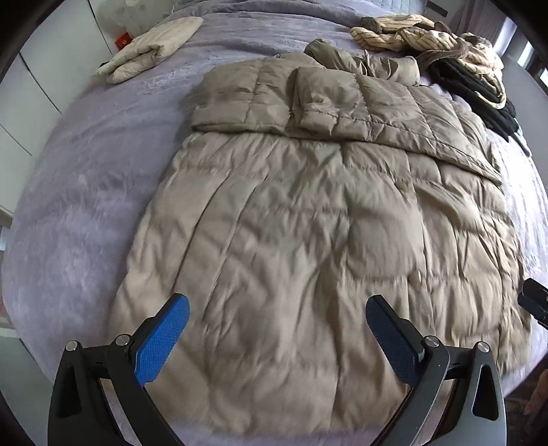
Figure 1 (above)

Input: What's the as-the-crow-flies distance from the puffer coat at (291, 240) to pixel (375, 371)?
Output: 127 mm
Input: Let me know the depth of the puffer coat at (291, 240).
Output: 170 mm
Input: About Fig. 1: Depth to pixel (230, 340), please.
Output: 135 mm
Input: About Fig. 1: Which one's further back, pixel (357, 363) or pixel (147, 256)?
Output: pixel (147, 256)
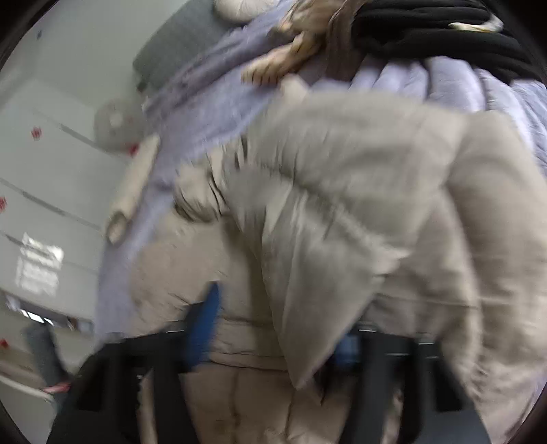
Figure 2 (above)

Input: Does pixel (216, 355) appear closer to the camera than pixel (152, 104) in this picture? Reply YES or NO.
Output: YES
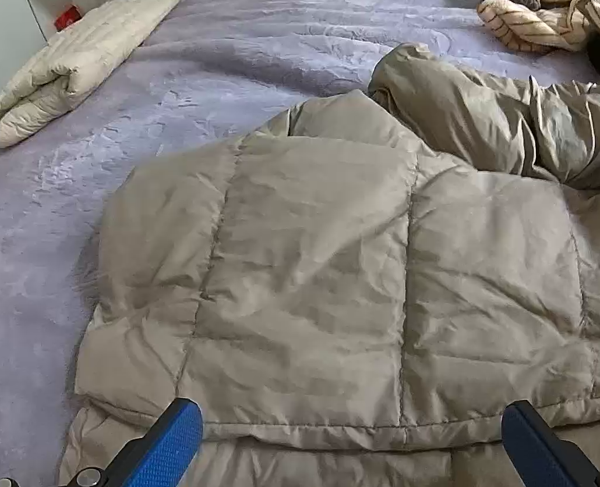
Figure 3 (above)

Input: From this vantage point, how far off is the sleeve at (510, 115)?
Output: 209 mm
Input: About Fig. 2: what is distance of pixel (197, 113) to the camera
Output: 561 mm
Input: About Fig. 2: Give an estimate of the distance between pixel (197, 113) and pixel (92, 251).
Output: 1502 mm
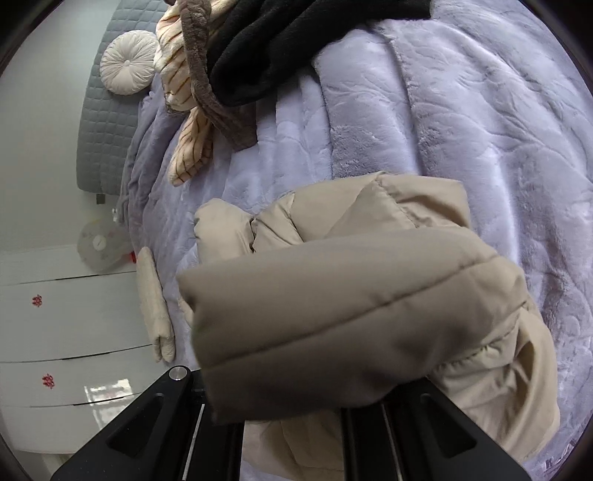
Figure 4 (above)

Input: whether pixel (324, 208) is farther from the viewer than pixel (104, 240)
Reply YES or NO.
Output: NO
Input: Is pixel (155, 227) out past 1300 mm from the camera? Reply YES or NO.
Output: NO
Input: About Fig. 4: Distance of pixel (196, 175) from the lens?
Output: 374 mm
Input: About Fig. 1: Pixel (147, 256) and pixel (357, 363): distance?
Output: 201 mm
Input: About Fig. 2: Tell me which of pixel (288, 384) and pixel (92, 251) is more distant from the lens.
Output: pixel (92, 251)
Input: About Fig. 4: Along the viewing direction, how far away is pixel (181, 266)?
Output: 448 mm
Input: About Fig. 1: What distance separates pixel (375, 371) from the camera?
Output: 126 mm
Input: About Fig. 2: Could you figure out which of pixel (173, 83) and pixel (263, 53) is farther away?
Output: pixel (173, 83)
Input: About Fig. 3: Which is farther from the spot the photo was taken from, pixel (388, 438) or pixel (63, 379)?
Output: pixel (63, 379)
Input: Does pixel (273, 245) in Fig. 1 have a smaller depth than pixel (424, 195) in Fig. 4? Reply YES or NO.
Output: NO
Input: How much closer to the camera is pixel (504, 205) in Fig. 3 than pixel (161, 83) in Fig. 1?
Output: 129 mm
